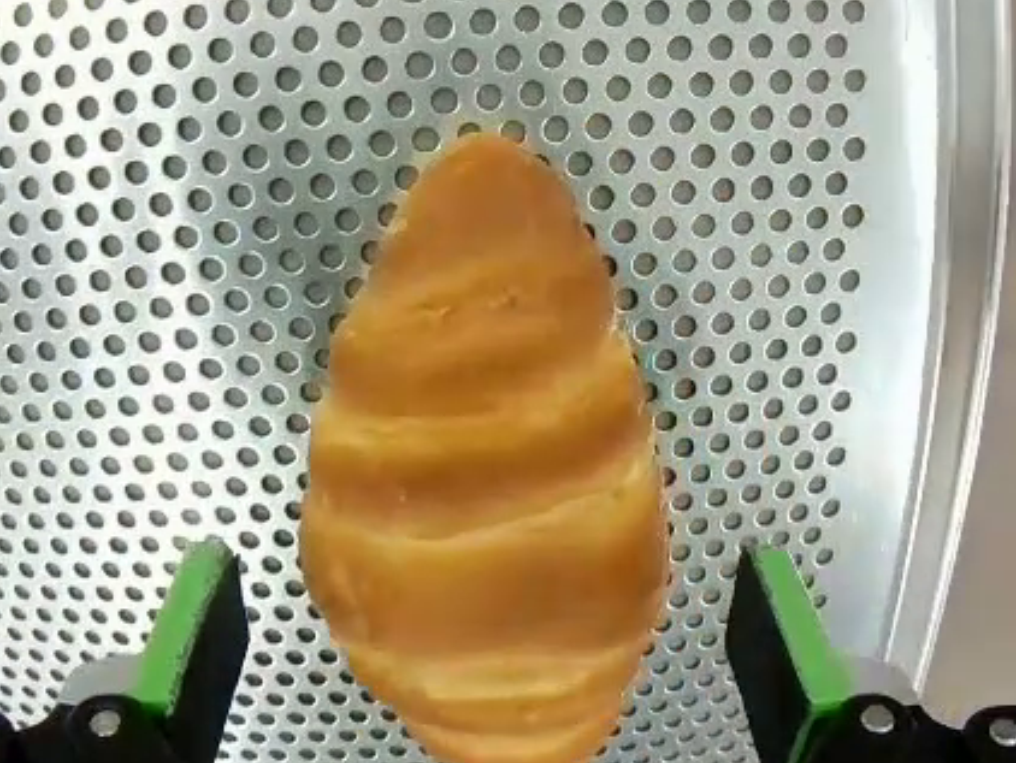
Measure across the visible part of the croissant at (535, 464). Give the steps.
Physical span ≈ 6.2 cm
Edge pixels: (309, 464), (658, 464)
Span in the image = 658 - 309 = 349 px
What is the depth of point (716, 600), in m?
0.199
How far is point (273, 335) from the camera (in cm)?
17.4
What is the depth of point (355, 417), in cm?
14.7
